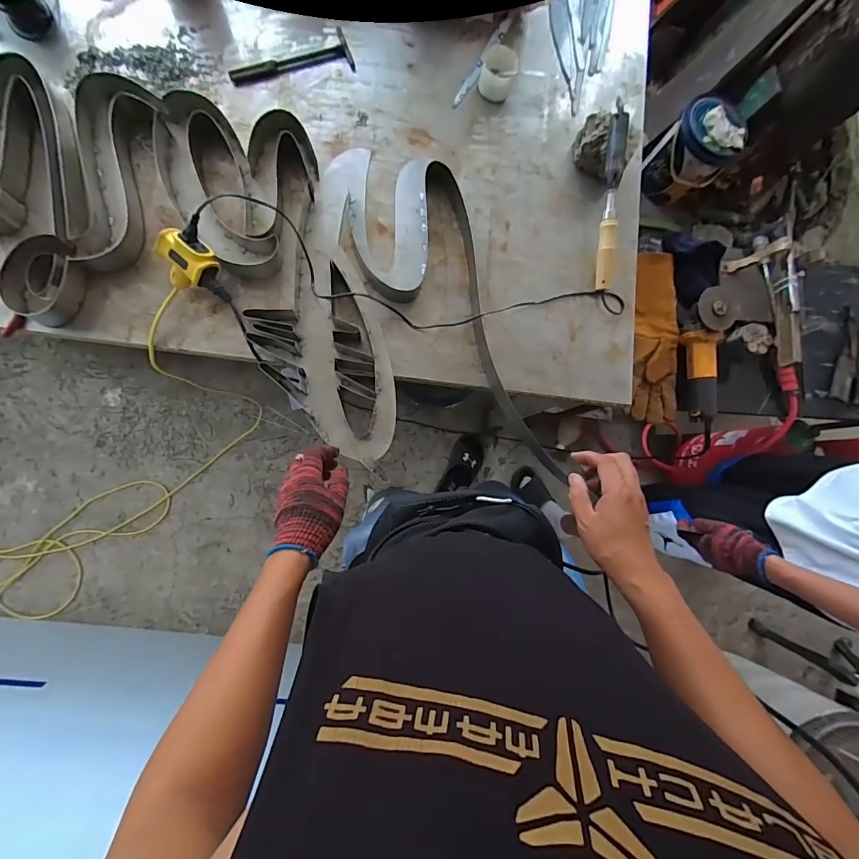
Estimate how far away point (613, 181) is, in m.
0.76
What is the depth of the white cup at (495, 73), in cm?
78.9
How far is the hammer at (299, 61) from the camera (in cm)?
78.5
